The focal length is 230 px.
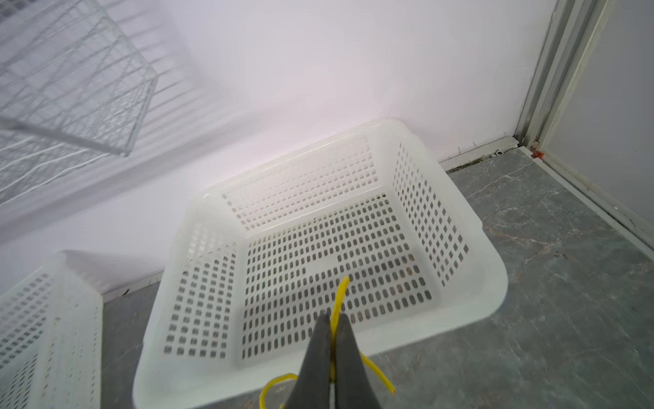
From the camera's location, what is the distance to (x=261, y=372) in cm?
18.8

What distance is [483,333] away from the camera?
24.3cm

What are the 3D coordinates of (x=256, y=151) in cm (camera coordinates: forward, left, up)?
(34.4, 11.1, 6.3)

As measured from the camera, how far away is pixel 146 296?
420 millimetres

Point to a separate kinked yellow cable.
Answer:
(339, 294)

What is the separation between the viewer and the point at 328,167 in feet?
1.202

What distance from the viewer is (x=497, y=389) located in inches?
8.50

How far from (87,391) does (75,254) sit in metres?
0.216

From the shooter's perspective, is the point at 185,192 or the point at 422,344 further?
the point at 185,192

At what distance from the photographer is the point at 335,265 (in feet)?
1.096

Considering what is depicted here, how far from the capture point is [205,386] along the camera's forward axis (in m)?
0.194

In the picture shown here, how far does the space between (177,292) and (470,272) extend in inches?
12.71

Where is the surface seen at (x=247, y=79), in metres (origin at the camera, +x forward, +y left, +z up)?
(0.276, 0.101, 0.132)

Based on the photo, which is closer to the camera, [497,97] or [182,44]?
[182,44]

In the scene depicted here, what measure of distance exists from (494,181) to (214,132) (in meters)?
0.407

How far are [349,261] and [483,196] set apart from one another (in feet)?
0.694

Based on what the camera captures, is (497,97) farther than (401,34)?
Yes

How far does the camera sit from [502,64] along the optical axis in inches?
12.57
